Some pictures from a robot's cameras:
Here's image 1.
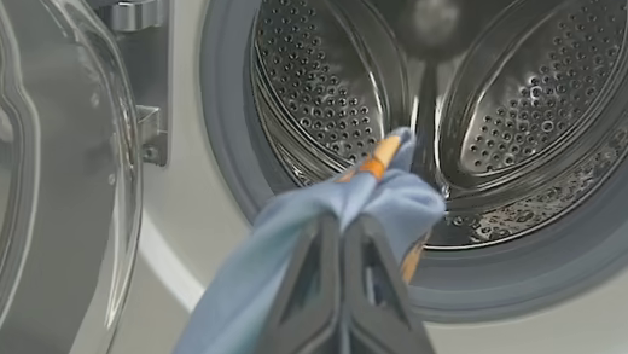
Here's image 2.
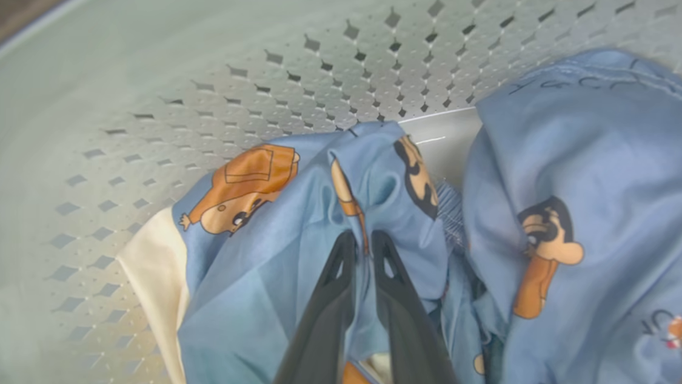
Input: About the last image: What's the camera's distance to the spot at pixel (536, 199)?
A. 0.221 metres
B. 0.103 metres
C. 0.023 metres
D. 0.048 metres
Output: B.
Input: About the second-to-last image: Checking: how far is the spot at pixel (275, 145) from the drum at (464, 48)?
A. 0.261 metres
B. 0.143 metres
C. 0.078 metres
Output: B.
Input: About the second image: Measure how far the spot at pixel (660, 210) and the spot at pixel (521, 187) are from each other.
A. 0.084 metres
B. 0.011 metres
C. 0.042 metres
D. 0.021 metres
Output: C.
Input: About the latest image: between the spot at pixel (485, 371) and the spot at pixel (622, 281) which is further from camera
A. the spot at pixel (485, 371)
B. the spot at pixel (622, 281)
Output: A.
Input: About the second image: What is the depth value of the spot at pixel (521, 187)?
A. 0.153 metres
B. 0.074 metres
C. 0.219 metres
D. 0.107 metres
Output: D.
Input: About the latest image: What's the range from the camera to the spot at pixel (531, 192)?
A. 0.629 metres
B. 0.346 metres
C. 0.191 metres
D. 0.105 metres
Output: D.
